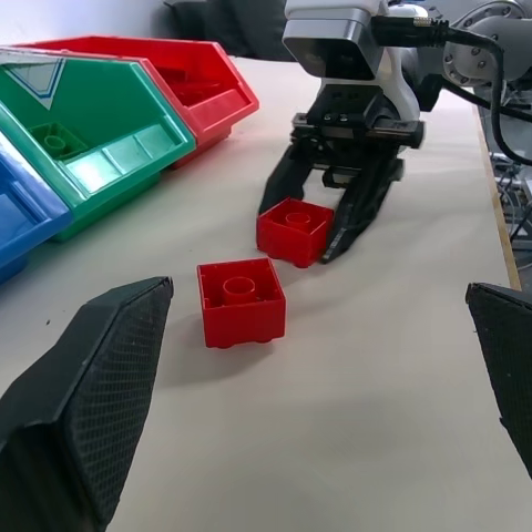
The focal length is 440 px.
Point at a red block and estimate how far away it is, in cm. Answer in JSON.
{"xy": [242, 296], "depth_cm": 16.5}
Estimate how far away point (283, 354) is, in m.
0.169
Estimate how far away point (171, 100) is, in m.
0.295
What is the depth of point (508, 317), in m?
0.084
